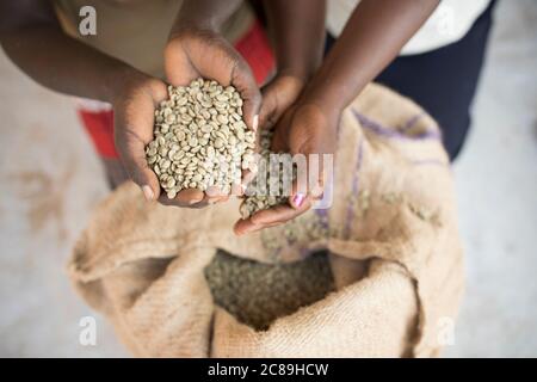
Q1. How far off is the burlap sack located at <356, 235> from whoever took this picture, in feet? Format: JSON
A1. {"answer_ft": 4.5}

